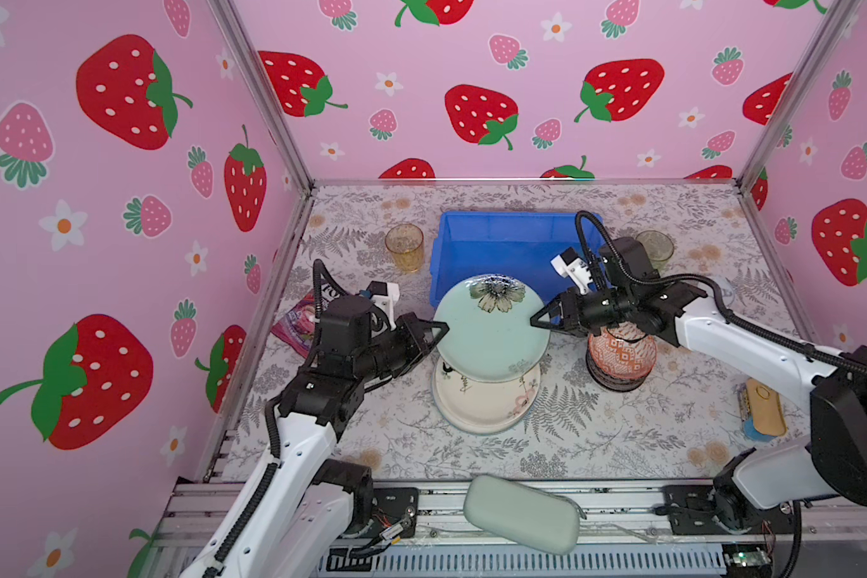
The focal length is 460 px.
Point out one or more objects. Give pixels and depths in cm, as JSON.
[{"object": "cream floral plate", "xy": [484, 408], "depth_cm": 84.2}, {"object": "purple snack packet", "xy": [296, 327], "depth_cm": 94.8}, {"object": "aluminium front rail", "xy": [611, 514], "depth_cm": 77.0}, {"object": "amber glass cup", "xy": [406, 250], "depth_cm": 97.7}, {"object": "dark bottom bowl", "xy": [610, 383], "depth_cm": 81.5}, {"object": "grey-green pouch", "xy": [537, 516], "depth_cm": 73.0}]
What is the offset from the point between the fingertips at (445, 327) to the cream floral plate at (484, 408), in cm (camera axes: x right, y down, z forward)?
6.4, 16.0, 5.6
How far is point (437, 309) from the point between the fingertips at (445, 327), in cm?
3.4
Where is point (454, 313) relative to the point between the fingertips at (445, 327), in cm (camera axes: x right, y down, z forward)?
1.2, -1.8, 2.8
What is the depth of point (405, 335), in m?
0.696
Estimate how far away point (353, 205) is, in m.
1.195
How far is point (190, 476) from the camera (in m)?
0.828
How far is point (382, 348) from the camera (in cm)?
66.8
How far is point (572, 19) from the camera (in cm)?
94.8
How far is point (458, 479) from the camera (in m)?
0.796
